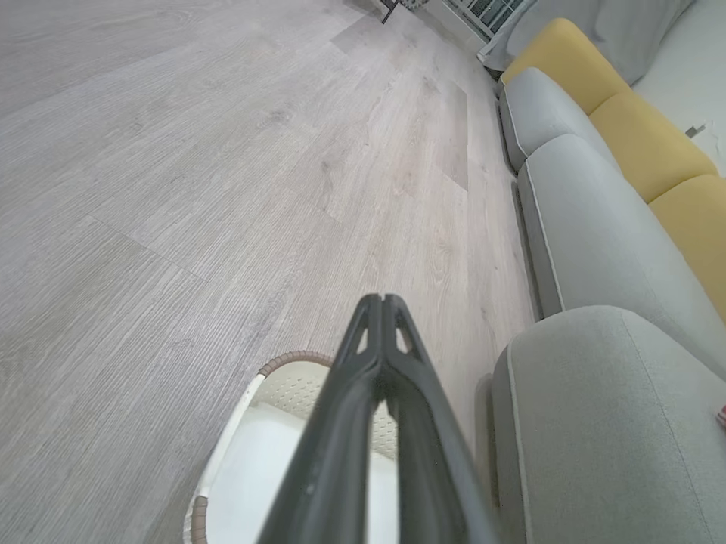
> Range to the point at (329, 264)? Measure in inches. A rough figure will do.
30 inches
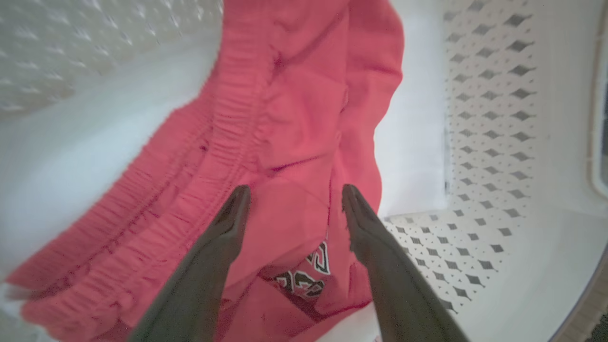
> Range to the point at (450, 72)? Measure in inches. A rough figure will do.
6 inches
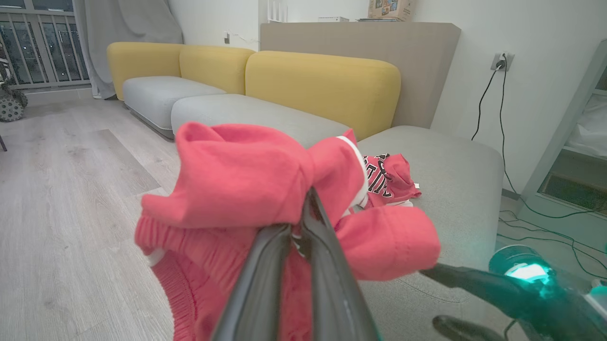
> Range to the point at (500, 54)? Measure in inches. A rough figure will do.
46 inches
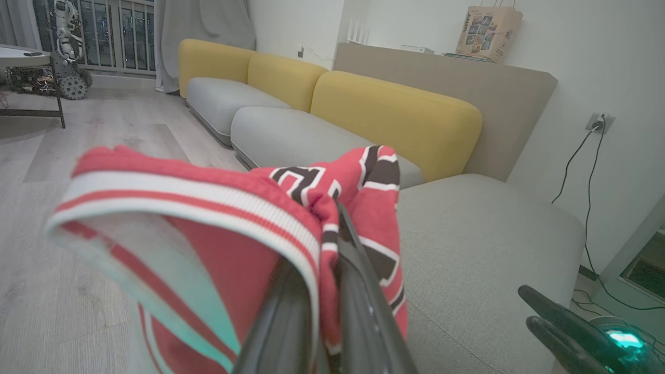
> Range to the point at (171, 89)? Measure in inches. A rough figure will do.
115 inches
